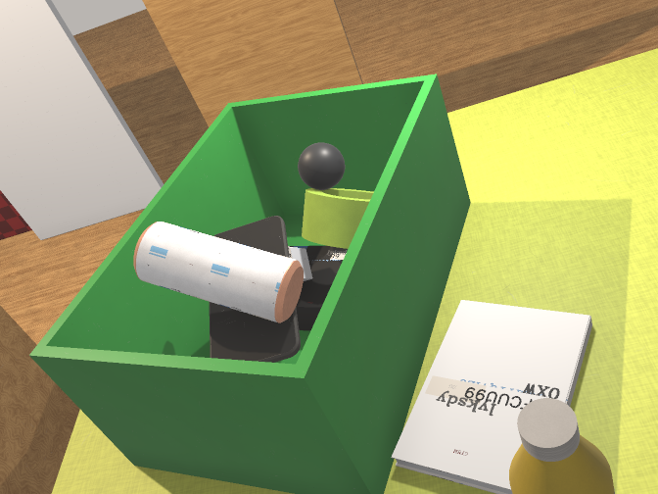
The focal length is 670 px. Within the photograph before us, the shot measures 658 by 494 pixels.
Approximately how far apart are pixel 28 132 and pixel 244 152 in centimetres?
190.4

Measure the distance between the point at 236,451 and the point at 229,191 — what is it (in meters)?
0.331

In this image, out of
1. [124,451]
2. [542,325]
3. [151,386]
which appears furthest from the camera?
[124,451]

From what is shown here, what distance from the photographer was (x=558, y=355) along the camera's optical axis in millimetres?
565

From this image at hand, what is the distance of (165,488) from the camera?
2.032 feet

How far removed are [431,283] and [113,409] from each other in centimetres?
31.2

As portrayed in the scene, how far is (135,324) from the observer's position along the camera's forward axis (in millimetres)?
644

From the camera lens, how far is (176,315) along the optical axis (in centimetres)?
69.6

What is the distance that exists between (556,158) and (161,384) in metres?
0.528

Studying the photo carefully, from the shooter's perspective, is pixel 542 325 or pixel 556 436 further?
pixel 542 325

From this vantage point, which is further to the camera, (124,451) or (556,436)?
(124,451)

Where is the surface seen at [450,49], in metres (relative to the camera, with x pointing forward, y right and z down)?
(2.774, 0.508, -0.822)

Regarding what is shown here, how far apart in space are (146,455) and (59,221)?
2.253 metres

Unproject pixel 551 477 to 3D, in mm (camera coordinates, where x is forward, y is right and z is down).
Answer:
(349, 117, 121)

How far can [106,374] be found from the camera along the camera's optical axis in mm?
528

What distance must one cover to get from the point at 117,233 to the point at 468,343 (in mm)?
2168

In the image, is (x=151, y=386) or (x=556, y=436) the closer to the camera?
(x=556, y=436)

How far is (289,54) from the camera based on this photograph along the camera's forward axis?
1.922 metres

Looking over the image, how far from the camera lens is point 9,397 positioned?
45.32 inches

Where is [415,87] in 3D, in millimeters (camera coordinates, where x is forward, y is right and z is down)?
(684, 89, -163)

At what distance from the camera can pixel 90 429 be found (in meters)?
0.711

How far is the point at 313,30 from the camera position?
6.164ft

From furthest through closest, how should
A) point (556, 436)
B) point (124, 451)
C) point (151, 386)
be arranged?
point (124, 451) > point (151, 386) > point (556, 436)
